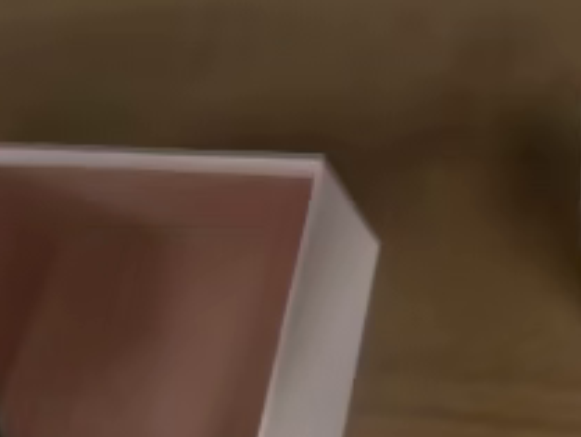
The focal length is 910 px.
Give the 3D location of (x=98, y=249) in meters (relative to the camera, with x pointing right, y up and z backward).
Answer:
(-0.103, -0.015, -0.523)

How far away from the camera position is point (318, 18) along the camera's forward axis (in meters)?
0.55

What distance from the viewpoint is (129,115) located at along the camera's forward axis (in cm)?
56.2

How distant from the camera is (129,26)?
59.7 centimetres

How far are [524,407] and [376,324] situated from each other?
0.08 meters

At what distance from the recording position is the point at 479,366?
419mm

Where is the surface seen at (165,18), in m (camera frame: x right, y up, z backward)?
(-0.079, 0.129, -0.589)

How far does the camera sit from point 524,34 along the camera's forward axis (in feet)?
1.61

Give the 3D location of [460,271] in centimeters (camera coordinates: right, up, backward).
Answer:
(8.4, -2.6, -44.3)

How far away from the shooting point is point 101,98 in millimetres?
576

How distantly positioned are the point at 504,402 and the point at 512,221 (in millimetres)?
90

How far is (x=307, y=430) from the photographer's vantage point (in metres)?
0.39

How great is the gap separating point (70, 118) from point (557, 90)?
0.971 feet

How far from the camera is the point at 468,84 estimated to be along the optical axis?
48.8 centimetres

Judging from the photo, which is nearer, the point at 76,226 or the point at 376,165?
the point at 376,165

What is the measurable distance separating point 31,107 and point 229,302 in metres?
0.21

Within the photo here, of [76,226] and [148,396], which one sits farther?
[76,226]

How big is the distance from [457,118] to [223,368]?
0.578 ft

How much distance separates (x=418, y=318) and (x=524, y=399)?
2.53 inches

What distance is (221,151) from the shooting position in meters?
0.53
